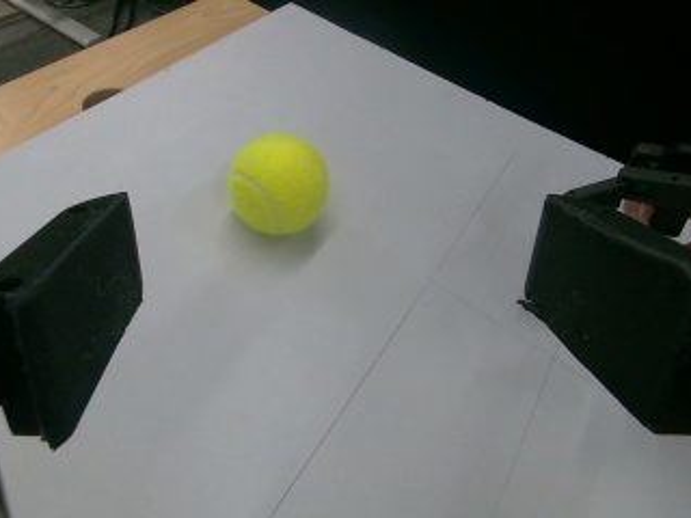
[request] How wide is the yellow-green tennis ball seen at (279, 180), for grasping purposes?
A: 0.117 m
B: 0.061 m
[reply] B
